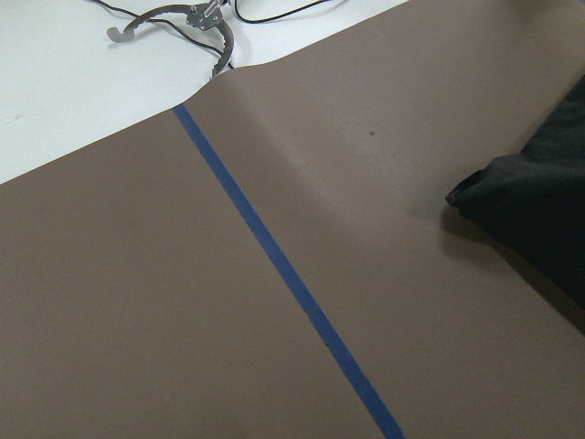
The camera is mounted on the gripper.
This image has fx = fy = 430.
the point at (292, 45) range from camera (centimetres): 55.7
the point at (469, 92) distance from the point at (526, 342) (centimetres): 20.9
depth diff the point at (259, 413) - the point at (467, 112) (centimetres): -10.3
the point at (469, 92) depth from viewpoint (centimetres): 36.0
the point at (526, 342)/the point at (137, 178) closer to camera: point at (526, 342)
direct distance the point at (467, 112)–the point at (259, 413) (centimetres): 27.9
